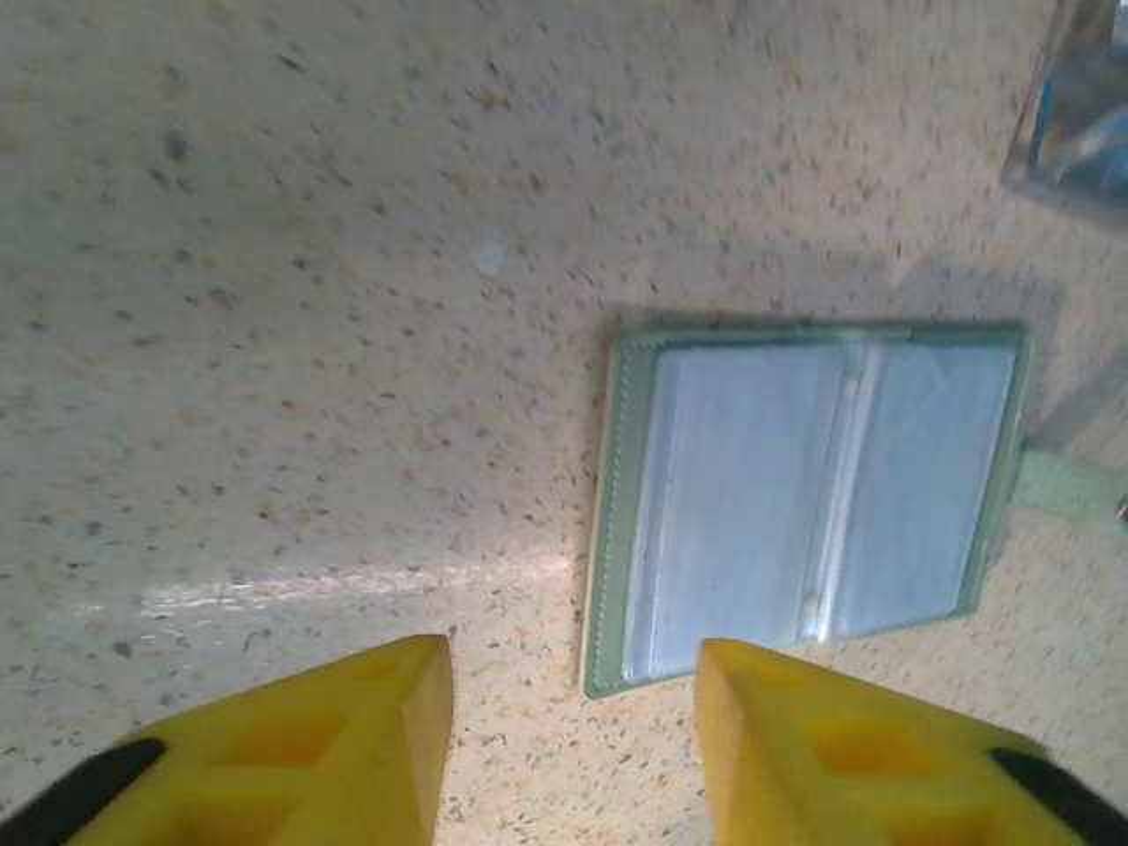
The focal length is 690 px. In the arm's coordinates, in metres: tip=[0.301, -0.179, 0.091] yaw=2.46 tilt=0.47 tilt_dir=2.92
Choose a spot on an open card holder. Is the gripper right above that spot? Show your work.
Open card holder: at (811, 503)
Going straight down, the gripper lands at: (436, 483)
Gap right in the image ≈ 0.107 m
Gap up in the image ≈ -0.019 m
Image right, in the arm's axes = (cos(yaw), sin(yaw)) = (cos(2.46), sin(2.46)) = (-0.777, 0.630)
Image up, in the arm's axes = (-sin(yaw), cos(yaw)) = (-0.630, -0.777)
Move = gap right × image right + gap up × image up = 0.107 × (-0.777, 0.630) + (-0.019) × (-0.630, -0.777) = (-0.071, 0.082) m
New position = tip + move = (0.301, -0.179) + (-0.071, 0.082) = (0.230, -0.097) m
Length of the move = √((-0.071)² + 0.082²) = 0.108 m
Lined up (within 0.02 m)? 0.108 ≥ 0.02, so no
